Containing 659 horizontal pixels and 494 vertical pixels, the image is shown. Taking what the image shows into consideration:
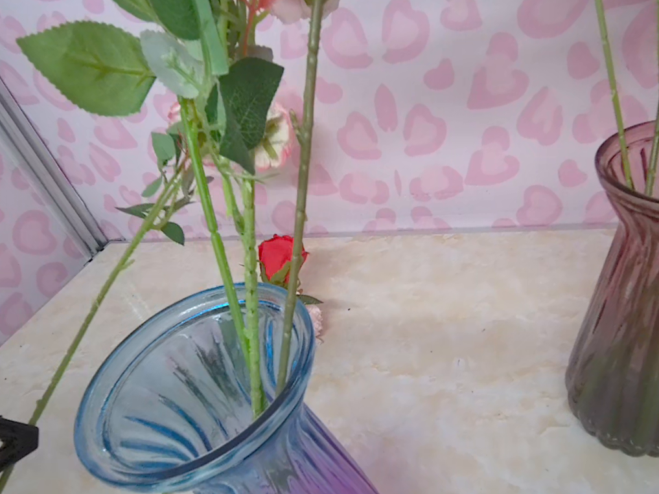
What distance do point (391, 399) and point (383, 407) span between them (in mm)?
11

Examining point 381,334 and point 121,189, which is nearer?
point 381,334

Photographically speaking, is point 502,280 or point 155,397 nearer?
point 155,397

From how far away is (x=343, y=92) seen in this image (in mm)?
575

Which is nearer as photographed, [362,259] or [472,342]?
[472,342]

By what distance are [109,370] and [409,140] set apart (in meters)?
0.463

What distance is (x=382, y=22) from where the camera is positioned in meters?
0.517

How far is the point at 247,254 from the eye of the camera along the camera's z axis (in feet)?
0.674

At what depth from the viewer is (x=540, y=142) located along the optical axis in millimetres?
520

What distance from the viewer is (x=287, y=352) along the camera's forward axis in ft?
0.658

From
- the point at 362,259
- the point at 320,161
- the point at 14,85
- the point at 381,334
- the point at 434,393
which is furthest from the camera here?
the point at 14,85

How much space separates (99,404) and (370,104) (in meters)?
0.471

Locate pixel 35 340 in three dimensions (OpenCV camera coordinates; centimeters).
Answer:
(-40.3, 12.6, 65.6)

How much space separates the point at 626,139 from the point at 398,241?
369 mm

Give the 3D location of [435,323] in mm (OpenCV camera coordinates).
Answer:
(119, 80, 465)

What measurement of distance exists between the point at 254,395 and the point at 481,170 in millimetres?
452

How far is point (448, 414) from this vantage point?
0.374 m

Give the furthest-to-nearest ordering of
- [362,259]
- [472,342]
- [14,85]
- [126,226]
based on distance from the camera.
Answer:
[126,226] → [14,85] → [362,259] → [472,342]

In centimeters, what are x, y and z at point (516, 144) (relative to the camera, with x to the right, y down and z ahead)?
(23.6, -12.0, 53.0)

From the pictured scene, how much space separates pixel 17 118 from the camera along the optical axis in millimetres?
771

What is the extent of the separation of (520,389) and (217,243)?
30.1 centimetres

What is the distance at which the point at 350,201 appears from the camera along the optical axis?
0.660 metres

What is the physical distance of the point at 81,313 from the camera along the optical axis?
68.0 cm
